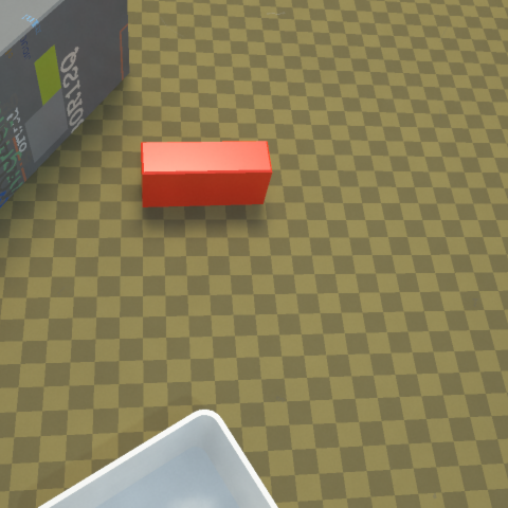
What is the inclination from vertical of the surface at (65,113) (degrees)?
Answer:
Approximately 0°
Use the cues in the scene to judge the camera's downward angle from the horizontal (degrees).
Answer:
Approximately 60°
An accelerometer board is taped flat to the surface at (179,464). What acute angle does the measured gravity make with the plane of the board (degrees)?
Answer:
Approximately 89°
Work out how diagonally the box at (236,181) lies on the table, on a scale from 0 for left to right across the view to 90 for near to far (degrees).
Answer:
Approximately 7°
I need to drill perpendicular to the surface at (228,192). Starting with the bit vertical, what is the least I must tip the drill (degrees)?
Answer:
Approximately 90°
